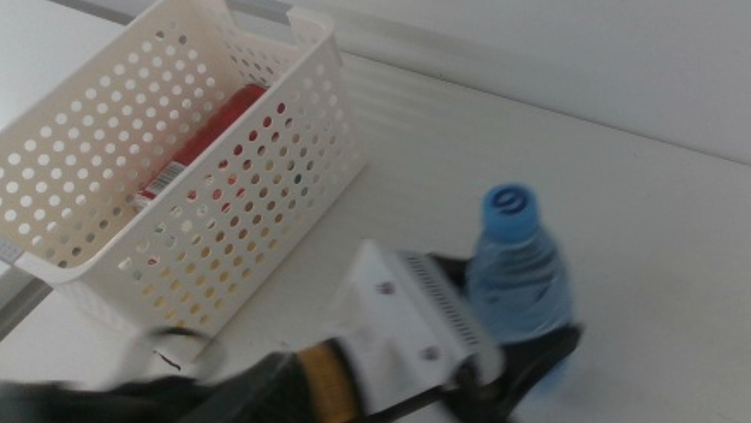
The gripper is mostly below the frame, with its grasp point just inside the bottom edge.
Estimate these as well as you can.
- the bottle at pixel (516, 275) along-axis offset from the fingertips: 30.5cm
